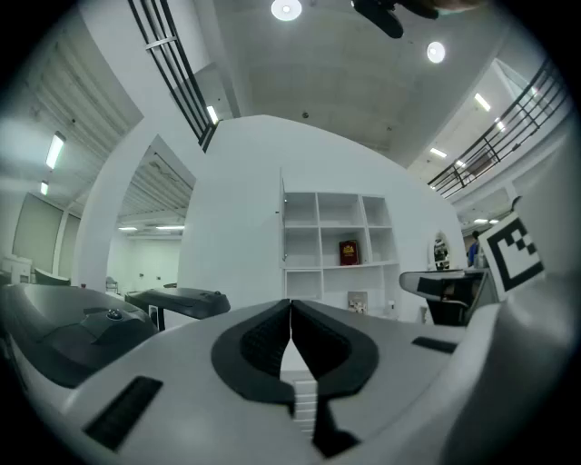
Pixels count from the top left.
[INFO] the spot at (389,123) camera range: 340 centimetres
[INFO] straight-line distance the spot at (388,126) to the spot at (221,125): 539 centimetres
[INFO] 3D distance between the spot at (249,176) and the spot at (198,177): 74 centimetres
[INFO] nearer of the spot at (221,125) and the spot at (375,252): the spot at (375,252)
[INFO] Distance (the spot at (264,122), the spot at (389,123)): 468 centimetres
[INFO] the spot at (264,122) camera range: 188 centimetres
